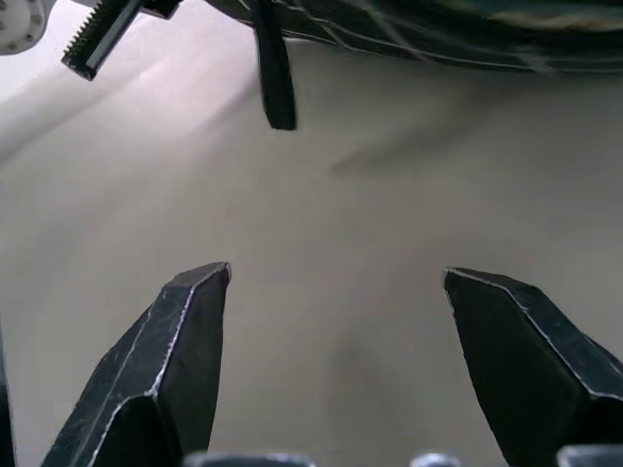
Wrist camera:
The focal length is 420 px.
(1) Is the separation between the point at <92, 44> and the camera under 39 centimeters?
Solution: yes
(2) Between the point at <330, 353> and the point at <303, 197>, what's closest to the camera? Tell me briefly.
Solution: The point at <330, 353> is closer to the camera.
(3) Tell me the distance from the camera to the point at <469, 127>. Tell me briefly.
Solution: 15.6 centimeters.
(4) If you stretched a string from the point at <173, 158> straight to the point at <330, 353>, how long would it be? Tell me briefly.
Solution: My estimate is 13.2 centimeters.
(5) distance from the point at <469, 127> to the point at <303, 197>? Tell me briefly.
Solution: ~6.7 centimeters
(6) Is the gap between the camera and the point at <216, 272> smaller than 4 centimeters?
Solution: no
(7) Could you estimate how far the point at <173, 158> is from the camera? Tell me briefly.
Solution: Depth: 20.4 centimeters.
(8) Find the depth of the point at <89, 115>. Tell me briefly.
Solution: The point at <89, 115> sits about 25.1 centimeters away.
